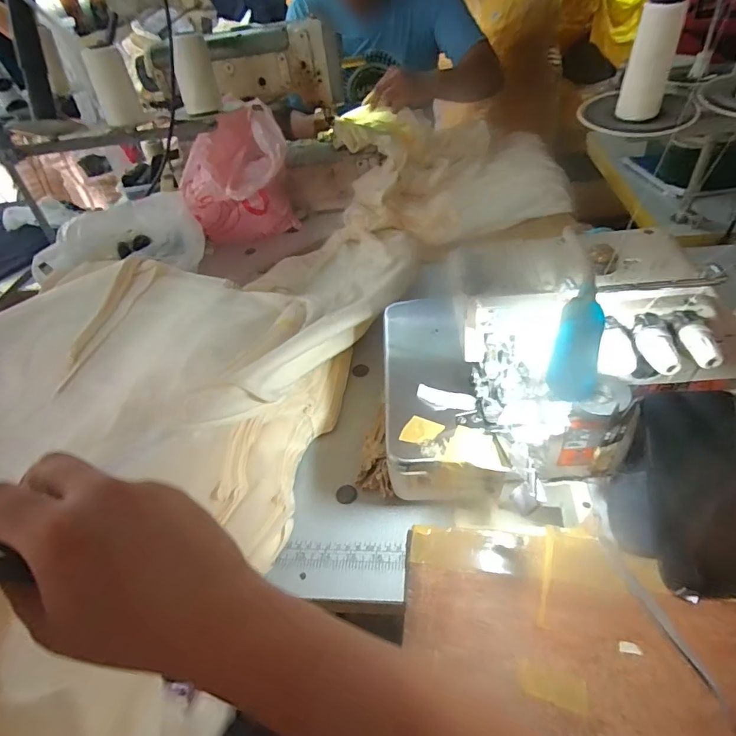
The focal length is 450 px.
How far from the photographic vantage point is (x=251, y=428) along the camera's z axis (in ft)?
1.542

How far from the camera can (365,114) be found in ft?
3.263

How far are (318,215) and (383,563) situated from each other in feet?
2.432

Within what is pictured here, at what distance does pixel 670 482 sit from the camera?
0.407 meters

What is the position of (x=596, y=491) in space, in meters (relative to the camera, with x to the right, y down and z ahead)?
(0.230, 0.124, 0.458)

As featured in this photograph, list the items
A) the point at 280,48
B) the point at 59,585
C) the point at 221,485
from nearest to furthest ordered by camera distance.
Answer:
the point at 59,585 → the point at 221,485 → the point at 280,48

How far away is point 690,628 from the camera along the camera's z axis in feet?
1.190

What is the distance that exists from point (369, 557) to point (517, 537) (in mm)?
142

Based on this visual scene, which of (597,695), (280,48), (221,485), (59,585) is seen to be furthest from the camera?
(280,48)

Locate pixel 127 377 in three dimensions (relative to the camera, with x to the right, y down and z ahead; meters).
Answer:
(-0.282, 0.011, 0.532)

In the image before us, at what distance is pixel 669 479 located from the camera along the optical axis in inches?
16.06

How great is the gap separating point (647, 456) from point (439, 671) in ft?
0.862

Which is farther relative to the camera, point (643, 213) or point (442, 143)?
point (442, 143)

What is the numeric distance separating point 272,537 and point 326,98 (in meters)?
0.821

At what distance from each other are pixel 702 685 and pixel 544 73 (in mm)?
1949

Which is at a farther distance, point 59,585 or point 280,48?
point 280,48

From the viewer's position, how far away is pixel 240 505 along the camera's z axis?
1.459 feet

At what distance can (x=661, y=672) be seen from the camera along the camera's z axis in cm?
34.8

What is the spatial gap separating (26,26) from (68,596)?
933 millimetres

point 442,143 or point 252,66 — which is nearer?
point 252,66

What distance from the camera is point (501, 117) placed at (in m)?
1.765

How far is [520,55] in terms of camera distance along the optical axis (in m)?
1.628

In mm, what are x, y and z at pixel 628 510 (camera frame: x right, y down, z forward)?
(239, 131, 416)
